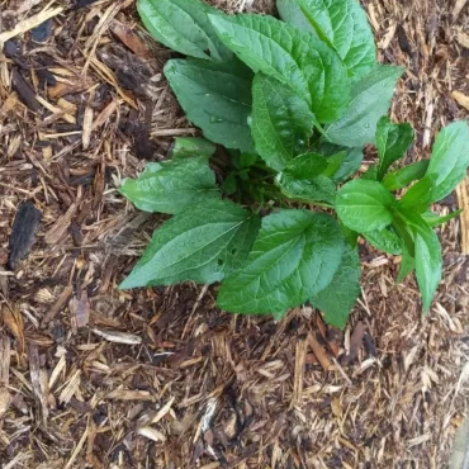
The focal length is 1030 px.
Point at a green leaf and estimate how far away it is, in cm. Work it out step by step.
Position in the image: (288, 60)
Edges: (212, 15), (346, 98)
Size in the image = √((346 - 212)² + (98 - 15)²) = 158 px
True size ≈ 20.2 cm
Distance = focal length × true size / size in the image = 1030 × 20.2 / 158 = 131.7 cm
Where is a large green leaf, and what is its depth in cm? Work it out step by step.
Position in the image: (197, 246)
Edges: (121, 285), (257, 217)
Size in the image = √((257 - 121)² + (285 - 217)²) = 152 px
True size ≈ 19.7 cm
Distance = focal length × true size / size in the image = 1030 × 19.7 / 152 = 133.5 cm
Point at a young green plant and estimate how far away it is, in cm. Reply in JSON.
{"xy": [287, 156], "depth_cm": 134.8}
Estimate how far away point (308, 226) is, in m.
1.347
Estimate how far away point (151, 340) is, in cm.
140.5
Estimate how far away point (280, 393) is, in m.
1.558
